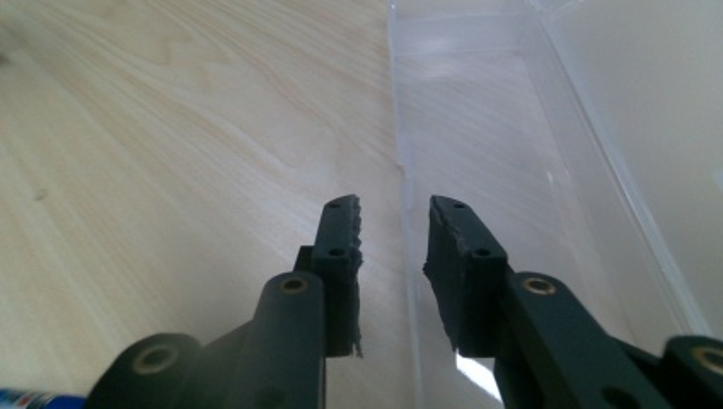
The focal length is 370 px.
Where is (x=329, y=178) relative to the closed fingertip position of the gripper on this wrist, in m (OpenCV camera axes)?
(-0.022, -0.017, 0.043)

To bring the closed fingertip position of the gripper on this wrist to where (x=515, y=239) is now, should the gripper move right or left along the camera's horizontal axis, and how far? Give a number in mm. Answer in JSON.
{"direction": "right", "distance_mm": 47}

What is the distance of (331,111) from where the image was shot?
17.7cm

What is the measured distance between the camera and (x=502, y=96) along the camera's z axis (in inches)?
6.86

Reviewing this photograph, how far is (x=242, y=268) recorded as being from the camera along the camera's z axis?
0.444 feet

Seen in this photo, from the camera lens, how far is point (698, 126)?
15.7 cm

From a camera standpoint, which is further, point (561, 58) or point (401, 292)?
point (561, 58)

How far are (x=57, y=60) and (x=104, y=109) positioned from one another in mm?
67

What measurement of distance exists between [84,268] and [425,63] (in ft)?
0.581

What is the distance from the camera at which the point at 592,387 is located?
0.155ft

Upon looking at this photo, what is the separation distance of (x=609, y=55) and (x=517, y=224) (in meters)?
0.117

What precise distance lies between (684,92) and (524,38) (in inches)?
3.04

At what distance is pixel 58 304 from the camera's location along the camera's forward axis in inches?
5.24

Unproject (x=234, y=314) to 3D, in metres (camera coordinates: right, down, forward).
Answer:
(-0.043, 0.038, 0.126)

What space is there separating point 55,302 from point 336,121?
13.0cm

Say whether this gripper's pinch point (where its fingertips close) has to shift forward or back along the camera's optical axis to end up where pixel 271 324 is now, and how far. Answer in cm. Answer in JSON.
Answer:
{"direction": "back", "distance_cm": 5.4}

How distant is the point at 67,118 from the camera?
0.623 feet

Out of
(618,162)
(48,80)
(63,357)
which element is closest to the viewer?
(63,357)

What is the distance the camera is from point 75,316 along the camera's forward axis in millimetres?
130

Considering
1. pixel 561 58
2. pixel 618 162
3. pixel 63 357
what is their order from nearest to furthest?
pixel 63 357, pixel 618 162, pixel 561 58

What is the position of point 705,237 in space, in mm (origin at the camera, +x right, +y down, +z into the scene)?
(121, 12, 129)

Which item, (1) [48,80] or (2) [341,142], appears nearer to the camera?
(2) [341,142]

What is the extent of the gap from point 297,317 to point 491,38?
19.4 cm

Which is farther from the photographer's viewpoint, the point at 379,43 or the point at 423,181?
the point at 379,43

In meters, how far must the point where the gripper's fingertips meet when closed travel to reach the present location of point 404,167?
0.049

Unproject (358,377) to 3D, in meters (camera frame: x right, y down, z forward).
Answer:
(-0.001, 0.053, 0.112)

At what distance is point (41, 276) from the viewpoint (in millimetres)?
140
